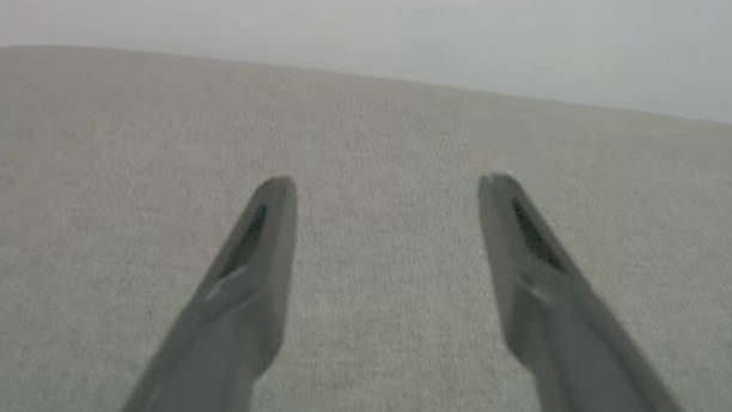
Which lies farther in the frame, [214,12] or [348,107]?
[214,12]

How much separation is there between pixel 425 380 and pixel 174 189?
0.167m

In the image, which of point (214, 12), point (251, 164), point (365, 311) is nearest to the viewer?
point (365, 311)

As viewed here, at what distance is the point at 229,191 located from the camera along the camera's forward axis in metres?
0.331

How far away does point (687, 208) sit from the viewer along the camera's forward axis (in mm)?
370

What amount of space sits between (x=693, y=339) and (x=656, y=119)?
0.838 feet

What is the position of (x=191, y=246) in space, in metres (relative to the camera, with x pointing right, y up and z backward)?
(-0.083, -0.019, -0.295)

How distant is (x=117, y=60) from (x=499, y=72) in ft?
1.409

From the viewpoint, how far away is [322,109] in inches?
16.40

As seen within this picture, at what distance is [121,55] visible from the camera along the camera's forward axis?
0.469 m

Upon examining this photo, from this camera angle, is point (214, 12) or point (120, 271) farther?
point (214, 12)

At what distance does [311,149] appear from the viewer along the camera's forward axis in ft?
1.218

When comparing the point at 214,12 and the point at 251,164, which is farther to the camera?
the point at 214,12

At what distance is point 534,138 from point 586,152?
3.8cm

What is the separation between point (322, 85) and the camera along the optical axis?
1.483ft

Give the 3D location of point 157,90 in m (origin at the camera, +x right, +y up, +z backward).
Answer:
(-0.148, 0.082, -0.417)

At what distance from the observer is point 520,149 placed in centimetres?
40.2

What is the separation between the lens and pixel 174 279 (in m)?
0.277

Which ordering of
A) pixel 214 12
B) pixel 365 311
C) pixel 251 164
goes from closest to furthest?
1. pixel 365 311
2. pixel 251 164
3. pixel 214 12

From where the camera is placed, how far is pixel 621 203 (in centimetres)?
36.6

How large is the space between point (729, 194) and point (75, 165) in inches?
16.30

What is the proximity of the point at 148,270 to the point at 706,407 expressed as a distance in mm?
252

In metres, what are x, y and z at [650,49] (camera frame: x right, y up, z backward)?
(0.347, 0.188, -0.685)
